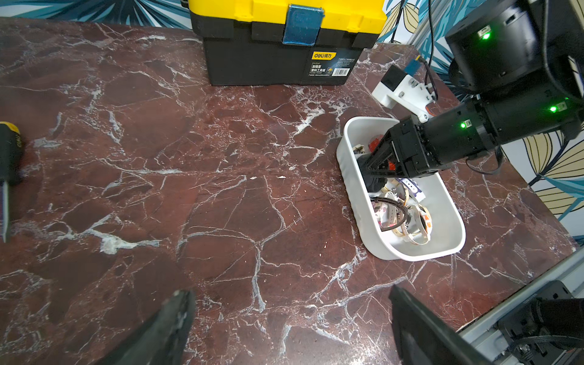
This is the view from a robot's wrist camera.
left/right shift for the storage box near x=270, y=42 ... 37 mm to the left
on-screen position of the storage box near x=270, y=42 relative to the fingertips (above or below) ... above
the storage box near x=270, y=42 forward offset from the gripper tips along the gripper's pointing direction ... 374 mm
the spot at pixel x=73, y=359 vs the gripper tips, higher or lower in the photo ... lower
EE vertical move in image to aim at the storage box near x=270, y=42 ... up
